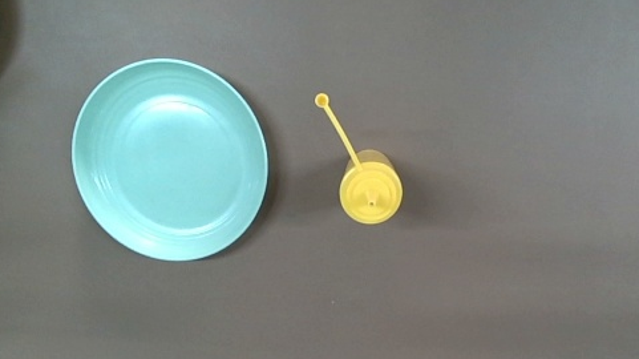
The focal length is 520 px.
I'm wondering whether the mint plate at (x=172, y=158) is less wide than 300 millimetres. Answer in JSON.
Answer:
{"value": true}
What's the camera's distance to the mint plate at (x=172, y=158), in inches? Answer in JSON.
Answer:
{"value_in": 20.8}
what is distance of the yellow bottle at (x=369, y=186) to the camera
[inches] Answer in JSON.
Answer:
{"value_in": 15.0}
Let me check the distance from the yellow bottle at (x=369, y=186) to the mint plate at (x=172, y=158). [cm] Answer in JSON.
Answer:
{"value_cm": 24.9}
